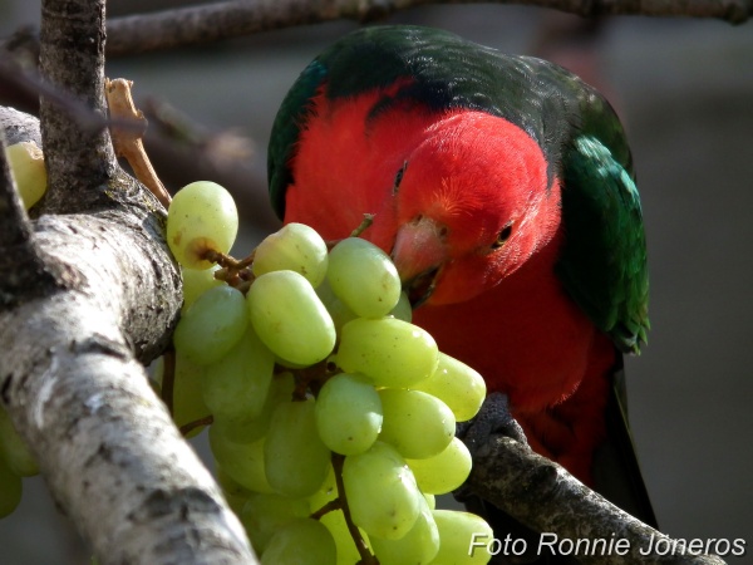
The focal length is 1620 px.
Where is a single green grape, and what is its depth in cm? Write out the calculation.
Location: (387, 352)
Endpoints: (340, 343), (436, 360)
Apparent size = √((436 - 340)² + (360 - 343)²) = 97 px
True size ≈ 2.1 cm
Depth = focal length × true size / apparent size = 1620 × 2.1 / 97 = 35.1 cm
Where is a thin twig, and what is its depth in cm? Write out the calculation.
Location: (133, 137)
Endpoints: (108, 79), (166, 209)
Apparent size = √((166 - 108)² + (209 - 79)²) = 142 px
True size ≈ 3.3 cm
Depth = focal length × true size / apparent size = 1620 × 3.3 / 142 = 37.6 cm
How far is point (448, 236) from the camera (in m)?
0.443
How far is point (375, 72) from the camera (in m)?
0.545
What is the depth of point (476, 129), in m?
0.463
